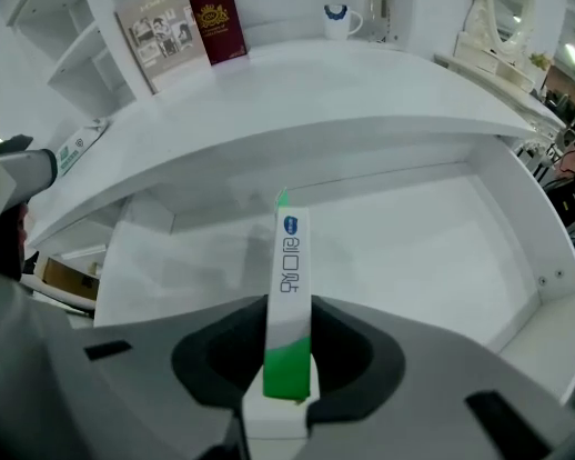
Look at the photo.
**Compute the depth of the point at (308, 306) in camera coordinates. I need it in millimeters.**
93 mm

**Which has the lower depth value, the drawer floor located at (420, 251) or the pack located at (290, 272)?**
the pack

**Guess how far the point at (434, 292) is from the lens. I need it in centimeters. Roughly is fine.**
15 cm

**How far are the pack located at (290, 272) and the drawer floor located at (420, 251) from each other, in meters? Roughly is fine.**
0.17 m

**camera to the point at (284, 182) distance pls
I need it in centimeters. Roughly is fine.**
21 cm

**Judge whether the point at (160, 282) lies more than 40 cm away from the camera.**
no

